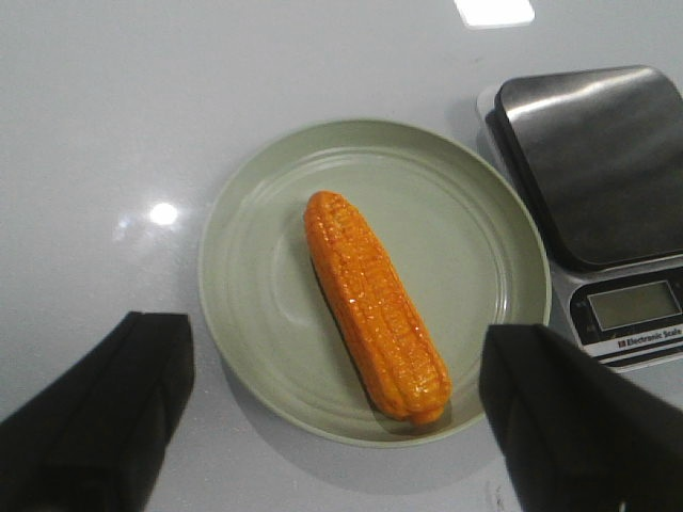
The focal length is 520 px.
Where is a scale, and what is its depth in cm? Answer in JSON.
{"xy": [598, 172], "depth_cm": 32.9}
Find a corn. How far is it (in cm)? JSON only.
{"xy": [374, 304], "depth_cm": 26.8}
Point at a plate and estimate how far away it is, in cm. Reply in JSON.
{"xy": [257, 321], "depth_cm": 28.9}
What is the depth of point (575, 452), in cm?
7.4
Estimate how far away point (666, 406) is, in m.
0.077
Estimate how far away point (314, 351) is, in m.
0.289
